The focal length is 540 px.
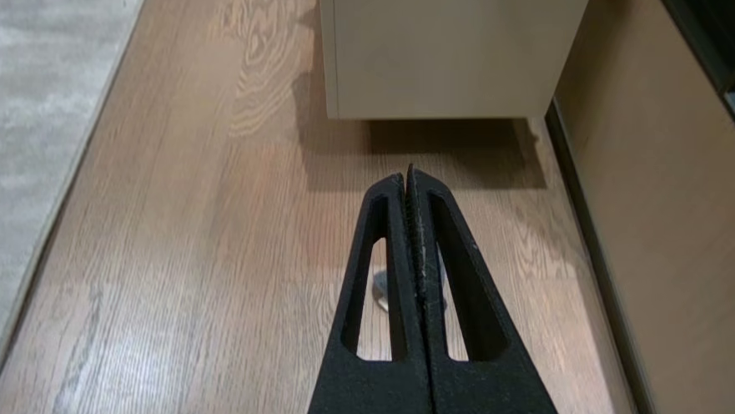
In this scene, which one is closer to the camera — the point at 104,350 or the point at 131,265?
the point at 104,350

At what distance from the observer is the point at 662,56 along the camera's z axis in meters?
0.677

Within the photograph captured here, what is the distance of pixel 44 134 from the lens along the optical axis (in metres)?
1.035

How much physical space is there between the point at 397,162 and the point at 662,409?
57.9 cm

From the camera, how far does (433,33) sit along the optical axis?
2.615 ft

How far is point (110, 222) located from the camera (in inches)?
36.42

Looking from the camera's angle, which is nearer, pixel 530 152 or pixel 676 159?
pixel 676 159

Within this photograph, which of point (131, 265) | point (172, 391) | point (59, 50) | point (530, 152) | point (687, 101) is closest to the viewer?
point (687, 101)

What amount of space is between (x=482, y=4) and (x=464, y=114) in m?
0.211

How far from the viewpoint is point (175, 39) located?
4.051 feet

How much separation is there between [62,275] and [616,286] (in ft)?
2.872

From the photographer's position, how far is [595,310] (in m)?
0.846

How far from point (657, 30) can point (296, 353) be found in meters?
0.657

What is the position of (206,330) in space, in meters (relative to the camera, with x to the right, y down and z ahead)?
(-0.245, 0.185, 0.808)

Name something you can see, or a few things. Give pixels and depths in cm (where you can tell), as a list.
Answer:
- floor (204,244): 89.9 cm
- cloth (380,286)

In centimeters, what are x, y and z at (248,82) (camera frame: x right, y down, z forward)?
(-25.7, -26.9, 114.8)

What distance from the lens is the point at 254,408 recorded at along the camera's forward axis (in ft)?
2.427

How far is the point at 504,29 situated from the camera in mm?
798
